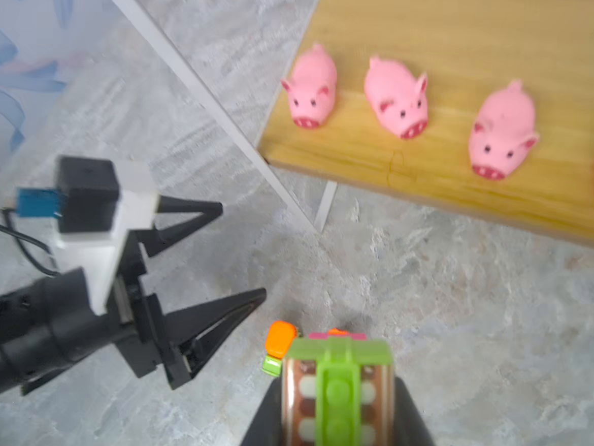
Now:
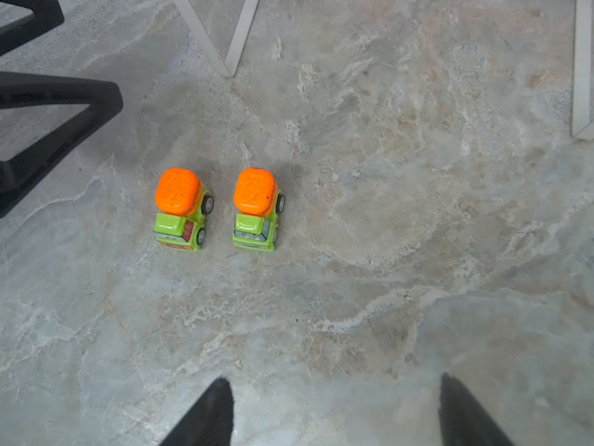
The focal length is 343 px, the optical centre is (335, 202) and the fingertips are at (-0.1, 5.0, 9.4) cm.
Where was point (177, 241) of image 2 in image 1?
[276, 371]
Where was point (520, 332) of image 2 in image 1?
out of view
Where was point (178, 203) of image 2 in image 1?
[281, 350]
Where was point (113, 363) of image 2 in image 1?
out of view
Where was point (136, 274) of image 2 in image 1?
[244, 391]
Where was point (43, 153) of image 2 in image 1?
[221, 333]
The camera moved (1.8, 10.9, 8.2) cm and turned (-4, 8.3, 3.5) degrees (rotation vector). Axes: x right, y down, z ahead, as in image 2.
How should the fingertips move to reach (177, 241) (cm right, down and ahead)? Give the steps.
Match in image 1: (276, 371)
Lens distortion: small, but non-square pixels can throw off triangulation
Depth ≈ 23.8 cm
Right of the camera ≈ -10.9 cm
Down from the camera ≈ 2.5 cm
From the fingertips = (right, down, depth) - fingertips = (-10.9, 2.5, 23.8) - (-0.1, 5.0, 9.4) = (-10.8, -2.5, 14.4) cm
Would closing now pinch that exact spot? no
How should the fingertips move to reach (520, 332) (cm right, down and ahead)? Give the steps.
Match in image 1: out of view, so can't triangulate
Depth ≈ 22.5 cm
Right of the camera ≈ 12.2 cm
Down from the camera ≈ 8.1 cm
From the fingertips = (right, down, depth) - fingertips = (12.2, 8.1, 22.5) - (-0.1, 5.0, 9.4) = (12.3, 3.1, 13.1) cm
Would closing now pinch that exact spot? no
